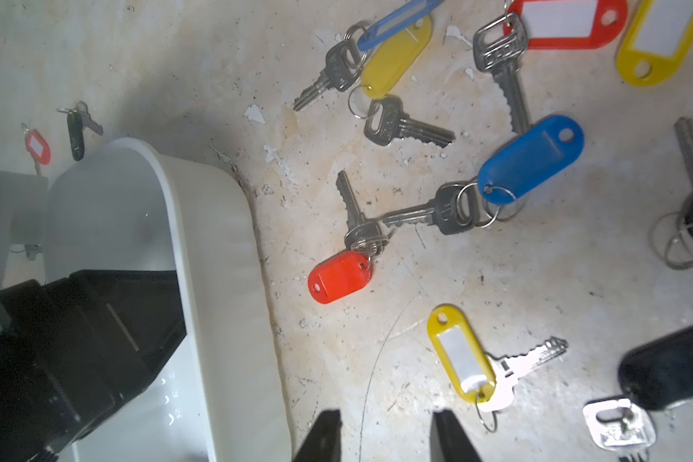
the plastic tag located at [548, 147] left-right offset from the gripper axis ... right 7.7 cm
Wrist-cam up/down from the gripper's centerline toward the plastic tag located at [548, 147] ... up
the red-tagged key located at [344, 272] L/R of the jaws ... left
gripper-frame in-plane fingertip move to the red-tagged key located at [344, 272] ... left 1.6 cm, down 2.2 cm
